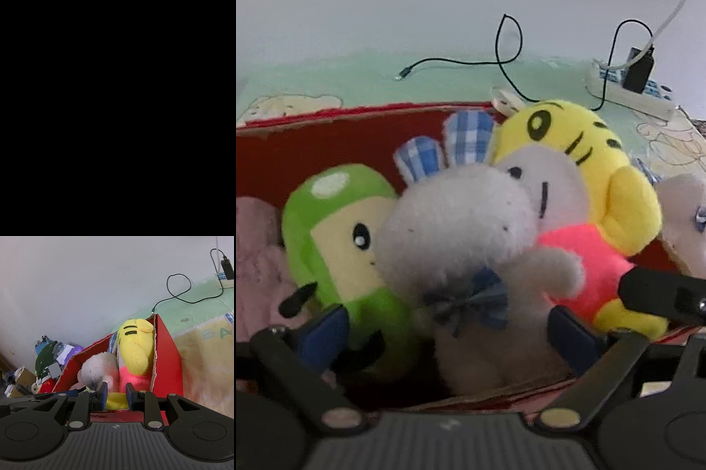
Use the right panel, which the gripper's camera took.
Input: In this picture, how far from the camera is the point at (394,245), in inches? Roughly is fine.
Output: 6
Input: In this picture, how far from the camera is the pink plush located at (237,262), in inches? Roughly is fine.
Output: 7
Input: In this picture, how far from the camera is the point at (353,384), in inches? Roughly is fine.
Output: 7
